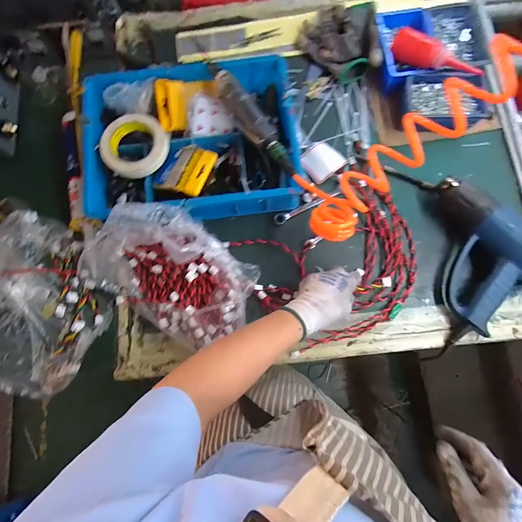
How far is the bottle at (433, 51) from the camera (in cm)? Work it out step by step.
Edges: (392, 40), (482, 74)
True span ≈ 17.8 cm
Apparent span = √((482 − 392)² + (74 − 40)²) = 96 px
Focal length ≈ 280 px
Distance from the camera = focal length × true span / apparent span = 280 × 17.8 / 96 = 51.9 cm
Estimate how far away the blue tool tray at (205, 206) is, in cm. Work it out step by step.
Edges: (81, 139), (298, 137)
True span ≈ 39.3 cm
Apparent span = √((298 − 81)² + (139 − 137)²) = 217 px
Distance from the camera = focal length × true span / apparent span = 280 × 39.3 / 217 = 50.7 cm
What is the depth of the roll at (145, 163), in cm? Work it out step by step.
Edges: (98, 146), (170, 146)
True span ≈ 12.5 cm
Apparent span = 170 − 98 = 72 px
Distance from the camera = focal length × true span / apparent span = 280 × 12.5 / 72 = 48.6 cm
